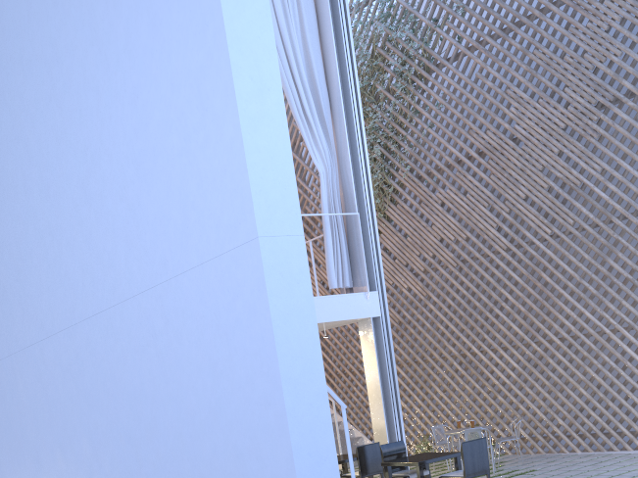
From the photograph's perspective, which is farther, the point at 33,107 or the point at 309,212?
the point at 309,212

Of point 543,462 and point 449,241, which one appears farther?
point 449,241

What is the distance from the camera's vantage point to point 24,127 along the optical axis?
4.94 metres

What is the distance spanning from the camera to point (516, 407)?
6.85 meters

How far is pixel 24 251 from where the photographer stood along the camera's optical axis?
17.2 ft

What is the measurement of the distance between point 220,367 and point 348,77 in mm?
3021

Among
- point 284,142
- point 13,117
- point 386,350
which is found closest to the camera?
point 284,142

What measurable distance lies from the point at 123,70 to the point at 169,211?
0.62 metres

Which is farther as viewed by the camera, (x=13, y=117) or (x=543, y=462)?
(x=543, y=462)

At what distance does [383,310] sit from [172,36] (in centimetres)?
270

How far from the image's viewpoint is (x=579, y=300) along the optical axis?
648 cm

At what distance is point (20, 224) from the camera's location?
525cm

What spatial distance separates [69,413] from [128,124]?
1991 millimetres

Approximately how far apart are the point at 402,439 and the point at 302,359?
279 centimetres

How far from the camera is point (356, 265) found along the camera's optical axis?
5695 millimetres

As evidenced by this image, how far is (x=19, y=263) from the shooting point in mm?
5375

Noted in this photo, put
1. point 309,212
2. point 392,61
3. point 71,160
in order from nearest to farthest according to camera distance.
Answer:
1. point 71,160
2. point 392,61
3. point 309,212

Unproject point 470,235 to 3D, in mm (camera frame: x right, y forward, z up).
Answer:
(1273, 7233, 10)

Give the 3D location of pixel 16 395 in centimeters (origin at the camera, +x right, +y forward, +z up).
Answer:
(-221, 588, -108)

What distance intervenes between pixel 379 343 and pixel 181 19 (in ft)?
9.29

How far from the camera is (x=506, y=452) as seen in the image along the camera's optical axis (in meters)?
6.84

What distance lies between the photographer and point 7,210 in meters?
5.43

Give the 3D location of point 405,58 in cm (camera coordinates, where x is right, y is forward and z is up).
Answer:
(72, 778, 140)
